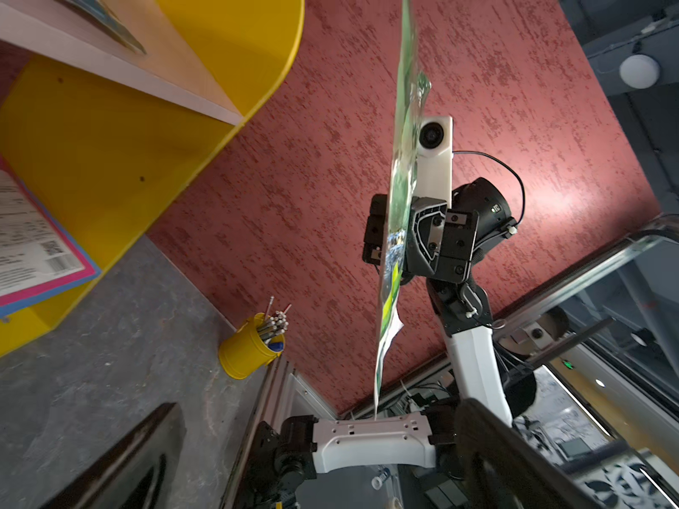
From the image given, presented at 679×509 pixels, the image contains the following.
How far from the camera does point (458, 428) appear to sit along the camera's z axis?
0.098 metres

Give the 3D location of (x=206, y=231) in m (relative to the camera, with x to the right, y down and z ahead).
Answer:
(-0.339, -0.055, 0.702)

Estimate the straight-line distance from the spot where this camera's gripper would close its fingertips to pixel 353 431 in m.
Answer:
0.452

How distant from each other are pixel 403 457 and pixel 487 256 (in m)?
0.472

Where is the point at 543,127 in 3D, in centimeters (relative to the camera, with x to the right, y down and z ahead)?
(42.6, -25.1, 63.4)

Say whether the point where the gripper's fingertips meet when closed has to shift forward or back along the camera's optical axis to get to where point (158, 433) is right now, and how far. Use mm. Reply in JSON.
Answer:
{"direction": "back", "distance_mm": 17}

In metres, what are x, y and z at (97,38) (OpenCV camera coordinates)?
(-0.115, -0.096, 0.126)

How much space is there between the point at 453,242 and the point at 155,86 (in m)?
0.259

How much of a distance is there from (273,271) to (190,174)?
444mm

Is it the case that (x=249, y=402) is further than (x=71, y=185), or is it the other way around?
(x=249, y=402)

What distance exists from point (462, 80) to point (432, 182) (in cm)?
44.8

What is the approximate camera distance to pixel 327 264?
28.73 inches

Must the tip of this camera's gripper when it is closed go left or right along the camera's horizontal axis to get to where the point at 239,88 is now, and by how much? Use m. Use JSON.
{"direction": "left", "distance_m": 0.095}

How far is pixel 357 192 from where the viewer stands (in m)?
0.674

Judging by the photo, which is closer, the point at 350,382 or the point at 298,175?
the point at 298,175

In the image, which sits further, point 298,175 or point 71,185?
point 298,175

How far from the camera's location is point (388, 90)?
610 millimetres

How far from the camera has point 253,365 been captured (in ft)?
2.001

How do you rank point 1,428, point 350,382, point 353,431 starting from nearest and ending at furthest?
point 1,428
point 353,431
point 350,382

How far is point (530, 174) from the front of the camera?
66.5 centimetres

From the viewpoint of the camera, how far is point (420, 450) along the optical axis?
452mm

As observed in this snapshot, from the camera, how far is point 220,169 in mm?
657

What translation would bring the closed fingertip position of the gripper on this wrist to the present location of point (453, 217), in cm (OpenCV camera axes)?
(11.7, -8.4, 19.2)

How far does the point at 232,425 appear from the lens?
1.808 feet

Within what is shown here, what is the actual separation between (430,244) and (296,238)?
0.482m

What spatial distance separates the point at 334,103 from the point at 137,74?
1.715ft

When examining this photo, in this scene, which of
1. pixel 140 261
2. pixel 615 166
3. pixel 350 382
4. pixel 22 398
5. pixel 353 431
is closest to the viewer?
pixel 22 398
